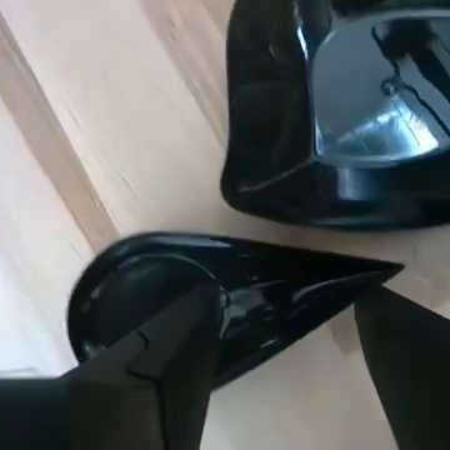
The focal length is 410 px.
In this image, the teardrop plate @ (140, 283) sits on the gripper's left.
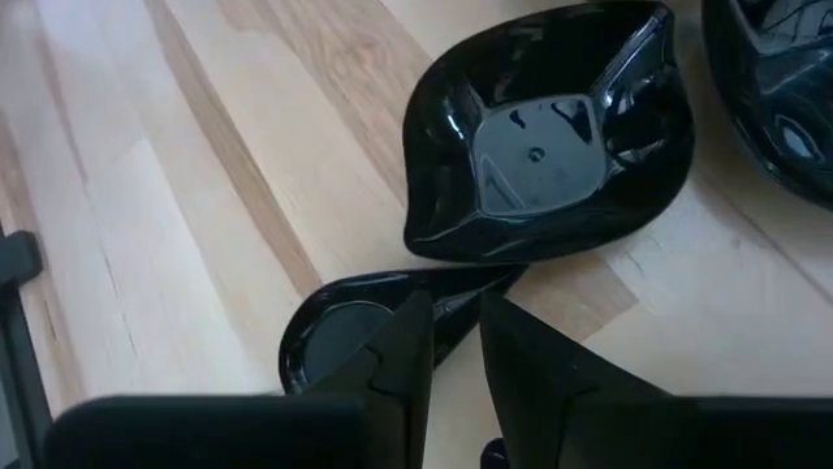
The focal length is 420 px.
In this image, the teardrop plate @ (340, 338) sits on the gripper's left.
